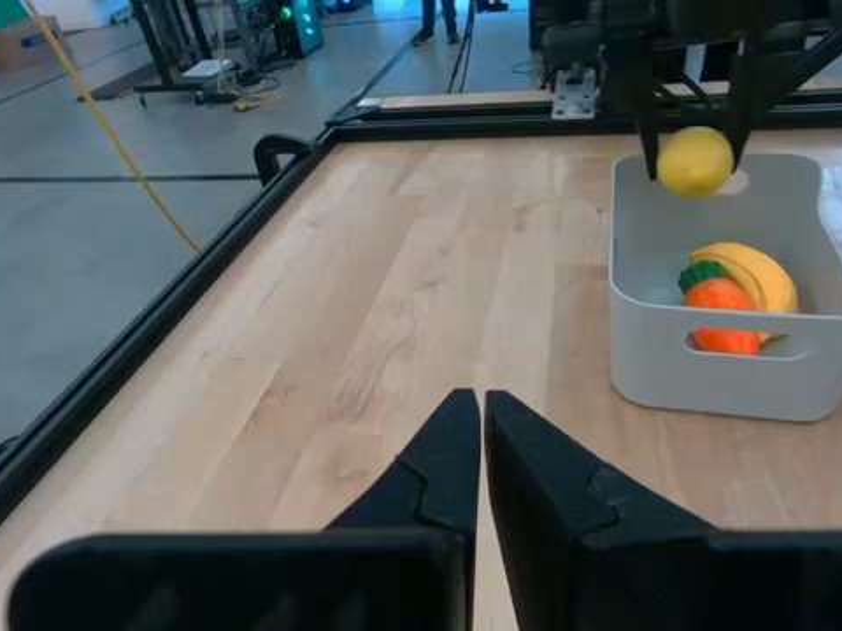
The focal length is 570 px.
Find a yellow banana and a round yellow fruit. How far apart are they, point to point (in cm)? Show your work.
Yellow banana: pixel (762, 277), depth ~ 37.3 cm
Round yellow fruit: pixel (695, 158), depth ~ 34.8 cm
Gap in the image plane ~ 9.1 cm
Depth gap = 37.3 - 34.8 = 2.5 cm
Total distance = sqrt(gap in the image plane**2 + depth gap**2) = sqrt(9.1**2 + 2.5**2) = 9.4 cm
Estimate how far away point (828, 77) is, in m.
0.704
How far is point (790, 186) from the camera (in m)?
0.412
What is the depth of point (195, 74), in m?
4.704
